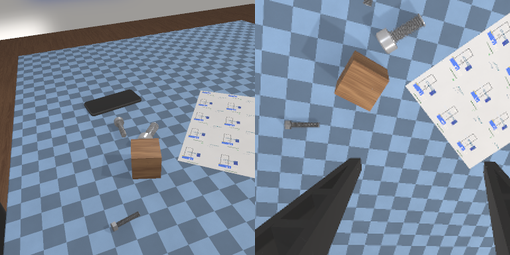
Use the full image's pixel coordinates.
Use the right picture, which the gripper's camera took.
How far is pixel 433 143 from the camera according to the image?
0.502m

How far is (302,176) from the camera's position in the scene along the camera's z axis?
0.521 meters

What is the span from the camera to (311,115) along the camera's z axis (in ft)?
1.535

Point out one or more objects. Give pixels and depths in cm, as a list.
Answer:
- bolt (392, 38): 39.1 cm
- block (362, 81): 39.0 cm

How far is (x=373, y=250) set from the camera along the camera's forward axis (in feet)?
2.027

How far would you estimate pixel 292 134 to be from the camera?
1.582 ft

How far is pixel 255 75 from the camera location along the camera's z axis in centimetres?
43.7

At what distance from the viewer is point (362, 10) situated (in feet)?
1.304
